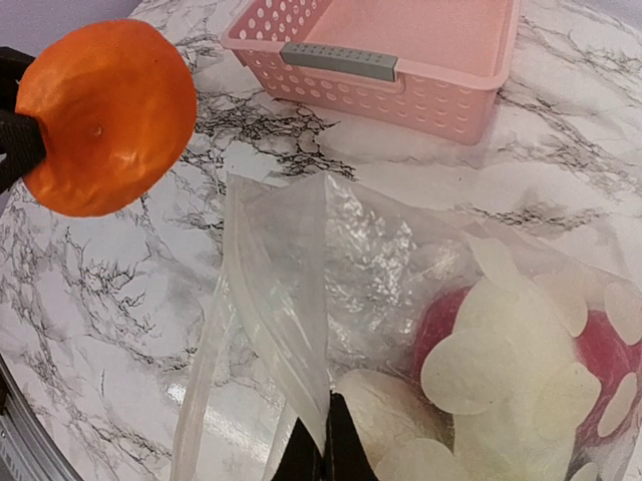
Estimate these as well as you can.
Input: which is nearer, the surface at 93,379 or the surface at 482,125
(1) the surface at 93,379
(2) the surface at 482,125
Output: (2)
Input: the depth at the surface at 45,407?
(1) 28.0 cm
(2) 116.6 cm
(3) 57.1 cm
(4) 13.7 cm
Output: (1)
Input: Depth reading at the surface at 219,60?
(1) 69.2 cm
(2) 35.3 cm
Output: (2)
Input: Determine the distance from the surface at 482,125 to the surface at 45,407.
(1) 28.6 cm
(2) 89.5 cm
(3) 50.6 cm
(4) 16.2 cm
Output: (3)
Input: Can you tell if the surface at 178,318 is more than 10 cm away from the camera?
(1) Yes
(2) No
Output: (1)
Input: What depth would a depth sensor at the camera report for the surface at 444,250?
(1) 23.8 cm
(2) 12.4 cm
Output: (1)
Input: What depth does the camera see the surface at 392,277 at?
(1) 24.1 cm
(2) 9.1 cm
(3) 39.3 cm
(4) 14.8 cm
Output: (1)
